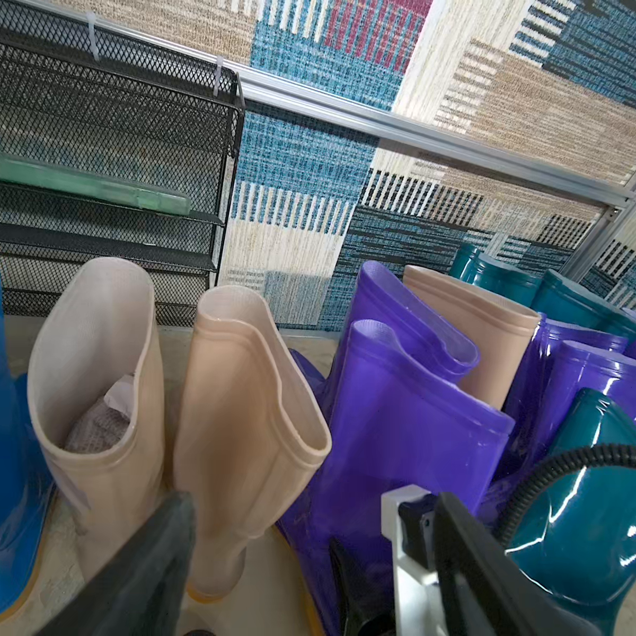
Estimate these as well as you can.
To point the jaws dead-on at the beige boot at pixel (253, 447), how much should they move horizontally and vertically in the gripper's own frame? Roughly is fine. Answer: Left 0.04 metres / down 0.10 metres
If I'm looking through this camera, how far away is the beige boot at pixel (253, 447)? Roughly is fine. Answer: About 0.24 metres
